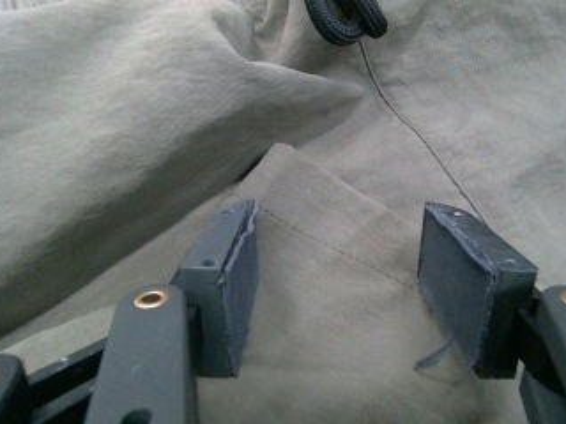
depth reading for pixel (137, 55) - 10.4 centimetres
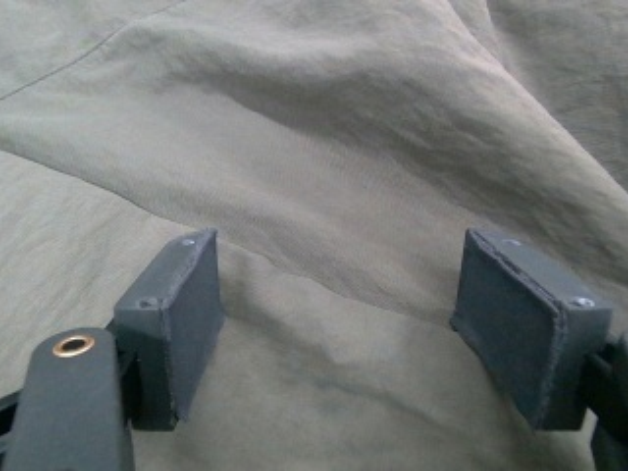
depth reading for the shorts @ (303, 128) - 12.9 centimetres
